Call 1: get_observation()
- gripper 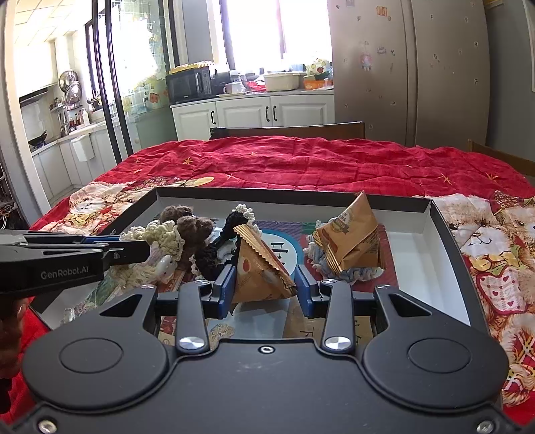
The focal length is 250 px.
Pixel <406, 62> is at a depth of 93.6 cm.
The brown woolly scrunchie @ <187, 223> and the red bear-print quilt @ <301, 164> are 24.8 cm apart.
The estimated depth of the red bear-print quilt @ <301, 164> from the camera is 39.9 cm.
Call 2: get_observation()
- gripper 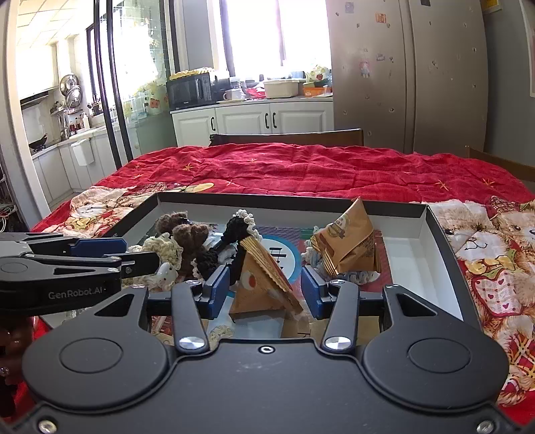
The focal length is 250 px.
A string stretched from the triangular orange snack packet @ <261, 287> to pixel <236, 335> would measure 4.0 cm.
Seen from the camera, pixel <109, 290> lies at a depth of 12.0 cm.
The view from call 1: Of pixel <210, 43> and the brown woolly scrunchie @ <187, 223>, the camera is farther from pixel <210, 43>.
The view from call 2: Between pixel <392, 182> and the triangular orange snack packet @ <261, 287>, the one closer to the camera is the triangular orange snack packet @ <261, 287>.
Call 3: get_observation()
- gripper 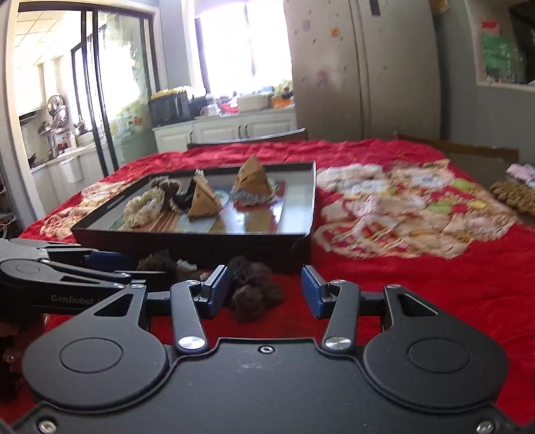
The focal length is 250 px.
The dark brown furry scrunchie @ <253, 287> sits 17.6 cm from the camera.
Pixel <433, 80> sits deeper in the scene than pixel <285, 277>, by 85.7 cm.
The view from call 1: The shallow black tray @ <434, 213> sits 19.4 cm from the camera.
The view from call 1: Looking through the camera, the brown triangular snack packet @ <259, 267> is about 13.5 cm away.
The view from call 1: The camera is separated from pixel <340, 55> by 103.8 cm.
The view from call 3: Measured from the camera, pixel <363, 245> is 23.7 cm away.
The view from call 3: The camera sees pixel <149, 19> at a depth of 181.3 cm.
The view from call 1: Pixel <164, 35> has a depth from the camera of 177.5 cm.
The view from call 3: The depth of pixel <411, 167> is 41.5 cm.
